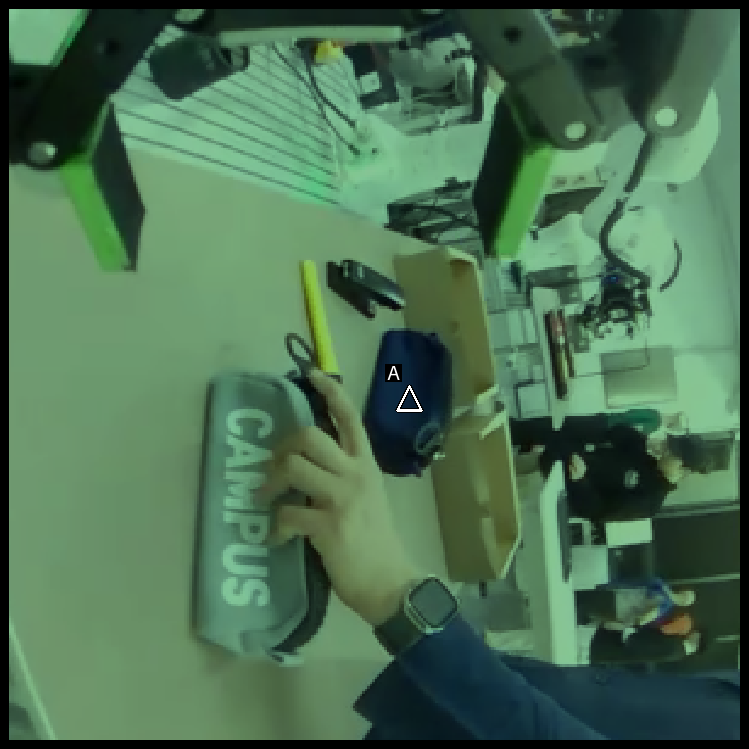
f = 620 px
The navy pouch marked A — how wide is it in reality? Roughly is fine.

0.11 m

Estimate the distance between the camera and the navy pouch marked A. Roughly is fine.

0.75 m

